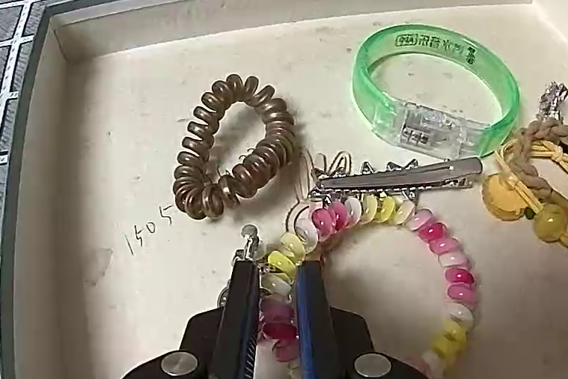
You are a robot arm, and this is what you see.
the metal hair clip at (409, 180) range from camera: 16 cm
